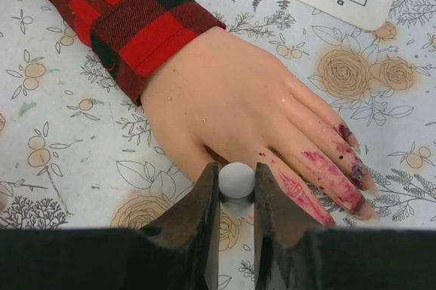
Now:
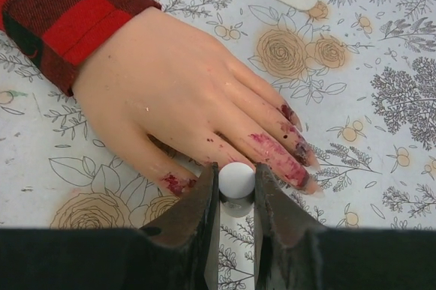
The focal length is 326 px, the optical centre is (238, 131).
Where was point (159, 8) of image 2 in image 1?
[223, 28]
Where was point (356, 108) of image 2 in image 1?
[423, 133]
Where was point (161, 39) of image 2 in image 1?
[222, 56]
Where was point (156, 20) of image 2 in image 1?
[219, 39]
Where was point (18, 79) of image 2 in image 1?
[98, 89]
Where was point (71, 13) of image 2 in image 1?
[145, 32]
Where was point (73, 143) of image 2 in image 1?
[138, 149]
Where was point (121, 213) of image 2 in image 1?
hidden
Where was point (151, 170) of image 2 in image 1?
hidden
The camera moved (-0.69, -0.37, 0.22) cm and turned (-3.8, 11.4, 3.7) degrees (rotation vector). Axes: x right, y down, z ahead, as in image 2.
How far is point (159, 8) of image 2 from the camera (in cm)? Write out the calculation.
Same point in image 1: (223, 28)
Lens distortion: small
Without the rotation = (223, 28) rotated by (3.8, -11.4, -3.7) degrees = (148, 3)
Disparity in x = 148 - 159 = -11 px
Pixels from centre = 148 - 238 = -90 px
Depth = (focal length · move right - pixels from centre · move ahead) / disparity = (326 · (-0.69) - (-90) · 0.22) / (-11) = (-224.94 - (-19.8)) / (-11) = -205.14 / (-11) = 18.6 cm
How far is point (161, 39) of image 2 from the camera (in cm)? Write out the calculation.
Same point in image 1: (222, 56)
Lens distortion: small
Without the rotation = (222, 56) rotated by (3.8, -11.4, -3.7) degrees = (149, 33)
Disparity in x = 149 - 161 = -12 px
Pixels from centre = 149 - 238 = -89 px
Depth = (focal length · move right - pixels from centre · move ahead) / disparity = (326 · (-0.69) - (-89) · 0.22) / (-12) = (-224.94 - (-19.58)) / (-12) = -205.36 / (-12) = 17.1 cm
